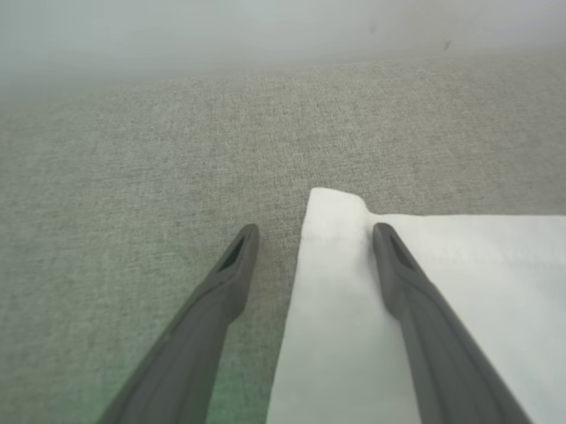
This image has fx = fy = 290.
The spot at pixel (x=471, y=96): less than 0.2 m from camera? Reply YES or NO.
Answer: YES
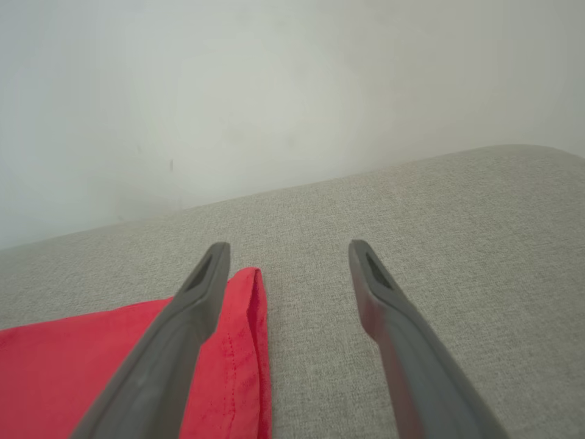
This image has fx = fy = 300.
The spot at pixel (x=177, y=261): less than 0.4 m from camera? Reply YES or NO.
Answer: YES
